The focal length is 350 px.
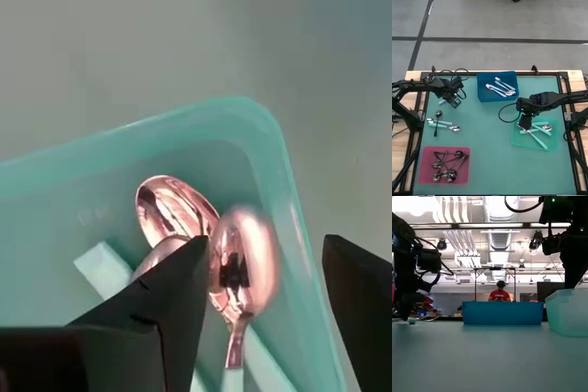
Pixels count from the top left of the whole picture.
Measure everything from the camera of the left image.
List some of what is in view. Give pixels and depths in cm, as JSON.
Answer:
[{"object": "blurred teal-handled spoon", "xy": [242, 267], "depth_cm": 17.4}]

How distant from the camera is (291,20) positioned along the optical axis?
178 millimetres

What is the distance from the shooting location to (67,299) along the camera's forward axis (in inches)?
7.92

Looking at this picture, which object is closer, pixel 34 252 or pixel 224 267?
pixel 224 267

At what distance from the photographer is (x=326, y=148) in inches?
7.15

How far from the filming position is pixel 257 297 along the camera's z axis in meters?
0.18

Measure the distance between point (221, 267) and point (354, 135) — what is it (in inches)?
3.86

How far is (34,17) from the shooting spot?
0.19 meters

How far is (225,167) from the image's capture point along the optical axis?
0.19 meters

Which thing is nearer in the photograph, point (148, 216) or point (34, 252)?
point (148, 216)

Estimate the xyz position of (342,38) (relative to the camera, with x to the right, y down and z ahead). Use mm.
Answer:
(76, -82, 176)

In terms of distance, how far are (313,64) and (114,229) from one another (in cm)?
13.6

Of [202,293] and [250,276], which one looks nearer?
[202,293]

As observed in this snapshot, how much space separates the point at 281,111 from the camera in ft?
0.60

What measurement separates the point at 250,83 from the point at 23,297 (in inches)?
6.59

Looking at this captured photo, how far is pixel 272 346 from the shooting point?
192 millimetres

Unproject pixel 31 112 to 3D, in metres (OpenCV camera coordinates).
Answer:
(-0.085, -0.043, 0.196)
